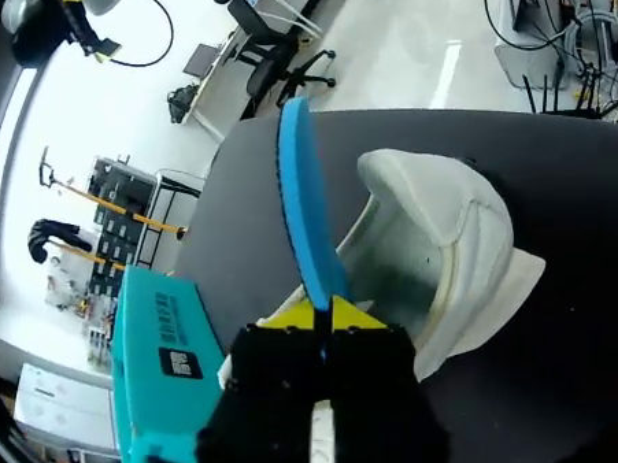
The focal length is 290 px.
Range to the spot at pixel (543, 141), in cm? Looks like 14.6cm.
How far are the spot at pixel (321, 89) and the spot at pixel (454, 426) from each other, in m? The distance is about 2.258m.
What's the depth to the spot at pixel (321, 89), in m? Close to 2.040m.
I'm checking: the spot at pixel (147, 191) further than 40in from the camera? yes
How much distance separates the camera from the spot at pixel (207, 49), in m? Close to 2.348m.
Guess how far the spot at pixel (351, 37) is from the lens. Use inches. Roughly 77.1in.
